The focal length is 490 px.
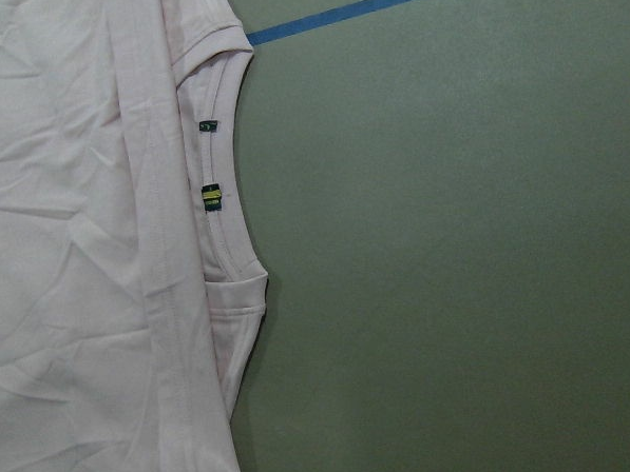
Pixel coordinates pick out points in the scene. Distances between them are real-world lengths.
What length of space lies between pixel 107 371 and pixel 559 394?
26.6 cm

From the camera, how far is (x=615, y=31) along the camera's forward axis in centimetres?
28.0

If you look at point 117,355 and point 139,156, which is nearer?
point 117,355

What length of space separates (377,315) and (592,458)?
130 mm

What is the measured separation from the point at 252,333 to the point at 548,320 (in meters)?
0.17

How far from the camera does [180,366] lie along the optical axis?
29.9cm

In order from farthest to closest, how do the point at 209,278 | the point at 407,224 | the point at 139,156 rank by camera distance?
the point at 139,156 → the point at 209,278 → the point at 407,224

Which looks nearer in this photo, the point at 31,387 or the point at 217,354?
the point at 217,354

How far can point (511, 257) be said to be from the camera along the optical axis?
270 millimetres

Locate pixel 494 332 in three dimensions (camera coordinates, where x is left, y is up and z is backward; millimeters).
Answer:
(-98, -53, -265)

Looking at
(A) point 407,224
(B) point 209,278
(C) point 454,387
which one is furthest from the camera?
(B) point 209,278

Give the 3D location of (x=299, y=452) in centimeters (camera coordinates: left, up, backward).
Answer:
(0.9, -12.3, -27.7)

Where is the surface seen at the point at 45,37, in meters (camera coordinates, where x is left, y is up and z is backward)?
(0.205, 0.152, -0.374)

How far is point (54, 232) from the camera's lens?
13.33 inches

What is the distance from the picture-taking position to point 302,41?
0.32m

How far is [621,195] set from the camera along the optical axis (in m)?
0.26

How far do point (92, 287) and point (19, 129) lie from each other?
0.14 meters

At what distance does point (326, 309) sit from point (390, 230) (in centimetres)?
6.0

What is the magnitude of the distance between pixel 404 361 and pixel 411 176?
4.26 inches

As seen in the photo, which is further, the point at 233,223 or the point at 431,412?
the point at 233,223

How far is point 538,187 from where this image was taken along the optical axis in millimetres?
274

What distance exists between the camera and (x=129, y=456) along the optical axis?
0.30 metres

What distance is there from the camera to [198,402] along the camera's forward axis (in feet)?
0.96
